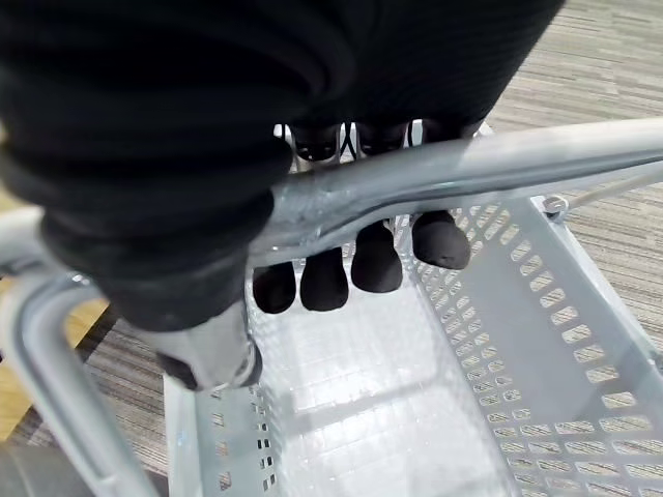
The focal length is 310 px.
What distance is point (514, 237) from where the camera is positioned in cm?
23.0

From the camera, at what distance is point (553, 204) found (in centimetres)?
19.7

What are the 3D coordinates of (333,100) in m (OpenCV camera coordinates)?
(0.002, -0.036, 0.070)

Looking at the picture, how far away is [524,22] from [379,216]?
0.169ft

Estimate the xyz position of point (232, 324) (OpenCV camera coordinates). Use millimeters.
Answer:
(-22, 16, 77)

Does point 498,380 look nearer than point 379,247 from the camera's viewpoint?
No

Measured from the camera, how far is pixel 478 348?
0.307 m

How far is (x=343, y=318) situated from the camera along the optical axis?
1.255 feet

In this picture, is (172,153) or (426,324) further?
(426,324)

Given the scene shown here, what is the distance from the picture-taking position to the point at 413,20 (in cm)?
5.3

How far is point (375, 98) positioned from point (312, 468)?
1.084ft

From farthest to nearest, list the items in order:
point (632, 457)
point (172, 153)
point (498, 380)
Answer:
point (498, 380), point (632, 457), point (172, 153)

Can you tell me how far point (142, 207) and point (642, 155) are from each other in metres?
0.132

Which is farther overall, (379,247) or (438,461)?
(438,461)

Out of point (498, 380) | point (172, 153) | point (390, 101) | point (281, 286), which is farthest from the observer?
point (498, 380)

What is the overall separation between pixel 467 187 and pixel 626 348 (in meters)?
0.165

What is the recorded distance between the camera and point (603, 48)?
37.86 inches

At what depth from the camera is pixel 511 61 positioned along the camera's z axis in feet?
0.212

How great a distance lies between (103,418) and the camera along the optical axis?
0.094 meters

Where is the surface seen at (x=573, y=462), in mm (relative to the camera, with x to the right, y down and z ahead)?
(178, 144, 218)

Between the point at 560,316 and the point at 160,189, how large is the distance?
0.807ft

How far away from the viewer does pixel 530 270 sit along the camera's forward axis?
0.728 feet

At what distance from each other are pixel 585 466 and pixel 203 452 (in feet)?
0.871
